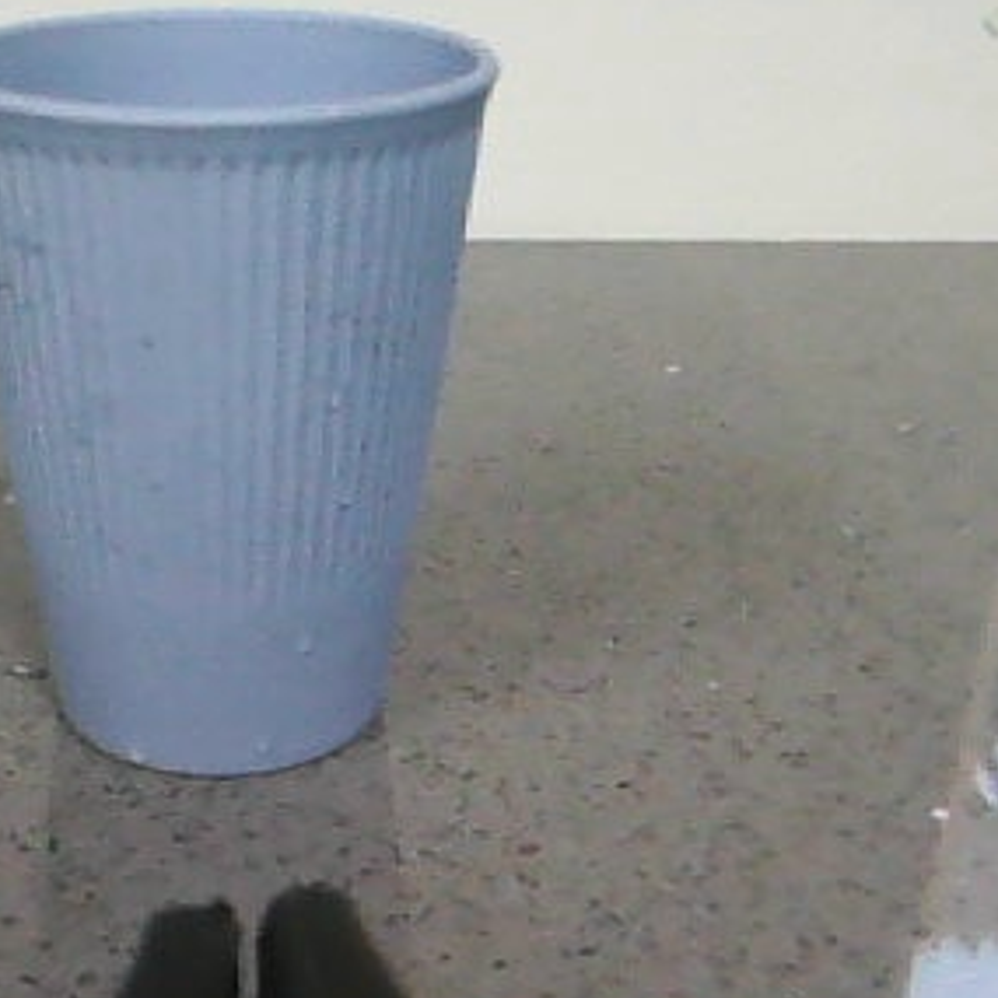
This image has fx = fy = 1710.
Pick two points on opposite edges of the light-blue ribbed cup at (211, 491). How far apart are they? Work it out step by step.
Real span ~ 12.5 cm
Edges: (211, 12), (211, 772)
Span in the image = 772 - 12 = 760 px
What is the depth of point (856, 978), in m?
0.231
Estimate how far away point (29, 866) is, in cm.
25.1
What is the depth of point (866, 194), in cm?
54.7
